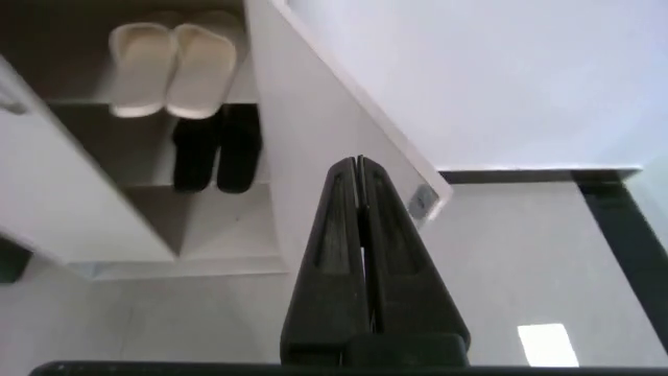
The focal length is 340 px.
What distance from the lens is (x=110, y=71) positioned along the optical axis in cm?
53.2

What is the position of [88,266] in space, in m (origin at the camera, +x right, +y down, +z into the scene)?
(-0.671, 0.218, 0.924)

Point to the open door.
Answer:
[303, 136]

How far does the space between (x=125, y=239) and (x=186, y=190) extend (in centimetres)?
20.6

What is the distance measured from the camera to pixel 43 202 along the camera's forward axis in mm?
603

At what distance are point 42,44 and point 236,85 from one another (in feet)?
1.059

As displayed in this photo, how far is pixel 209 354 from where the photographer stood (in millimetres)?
849

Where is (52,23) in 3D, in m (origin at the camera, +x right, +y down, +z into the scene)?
(-0.469, -0.273, 0.564)

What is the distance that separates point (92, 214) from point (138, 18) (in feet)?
1.235

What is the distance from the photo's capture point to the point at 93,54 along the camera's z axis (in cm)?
54.7

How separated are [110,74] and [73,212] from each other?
290mm

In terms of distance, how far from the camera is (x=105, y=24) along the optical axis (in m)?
0.571

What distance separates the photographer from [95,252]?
79.7cm

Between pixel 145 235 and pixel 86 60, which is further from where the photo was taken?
pixel 145 235

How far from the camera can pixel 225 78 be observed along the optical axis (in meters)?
0.524

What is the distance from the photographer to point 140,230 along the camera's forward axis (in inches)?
28.79

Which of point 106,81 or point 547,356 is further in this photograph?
point 547,356
